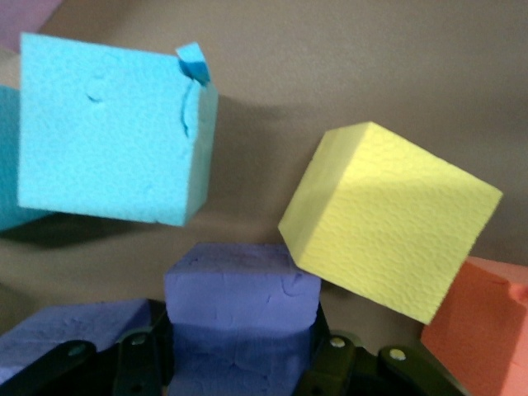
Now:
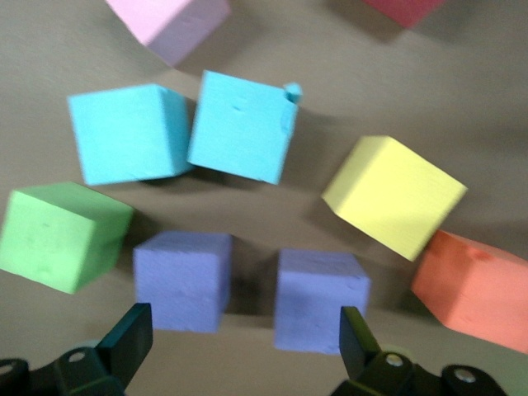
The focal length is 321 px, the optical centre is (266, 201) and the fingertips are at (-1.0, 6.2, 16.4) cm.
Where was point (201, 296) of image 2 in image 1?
out of view
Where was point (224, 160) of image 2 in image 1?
[84, 195]
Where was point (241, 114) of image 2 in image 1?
[102, 108]
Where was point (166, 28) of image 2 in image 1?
out of view
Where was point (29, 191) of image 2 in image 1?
out of view
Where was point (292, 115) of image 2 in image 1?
[199, 104]
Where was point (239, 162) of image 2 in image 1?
[113, 197]
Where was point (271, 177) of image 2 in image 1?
[176, 216]
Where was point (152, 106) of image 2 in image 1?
out of view
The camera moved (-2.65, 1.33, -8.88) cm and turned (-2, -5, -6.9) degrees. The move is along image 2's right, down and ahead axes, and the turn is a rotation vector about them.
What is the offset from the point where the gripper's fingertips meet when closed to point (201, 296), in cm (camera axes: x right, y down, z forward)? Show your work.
Match in image 1: out of view, so can't triangulate
Estimated depth ≈ 22.4 cm
Right of the camera = (x - centre x) * depth / focal length = (201 - 266) * 22.4 / 321 = -4.5 cm
Down from the camera = (y - centre y) * depth / focal length = (296 - 201) * 22.4 / 321 = 6.6 cm
From the fingertips = (right, down, depth) - fingertips = (-4.5, 6.6, 22.4) - (-1.0, 6.2, 16.4) = (-3.5, 0.4, 6.0) cm
Would closing now pinch that exact spot? no
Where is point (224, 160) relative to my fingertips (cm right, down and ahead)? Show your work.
Match in image 1: (84, 195)
Lens distortion: small
With the camera's turn undone = (84, 195) rotated by (2, 5, 6.9) degrees = (122, 165)
Shift in x = 122 - 224 = -102 px
Pixels from centre = 122 - 266 = -144 px
Depth = (focal length * move right - pixels from centre * move ahead) / shift = (321 * (-2.65) - (-144) * (-8.88)) / (-102) = (-850.65 - 1278.72) / (-102) = -2129.37 / (-102) = 20.9 cm
Right of the camera = (x - centre x) * depth / focal length = (224 - 266) * 20.9 / 321 = -2.7 cm
Down from the camera = (y - centre y) * depth / focal length = (160 - 201) * 20.9 / 321 = -2.7 cm
From the fingertips = (right, down, depth) - fingertips = (-2.7, -2.7, 20.9) - (-1.0, 6.2, 16.4) = (-1.7, -8.9, 4.5) cm
Would closing now pinch that exact spot? no
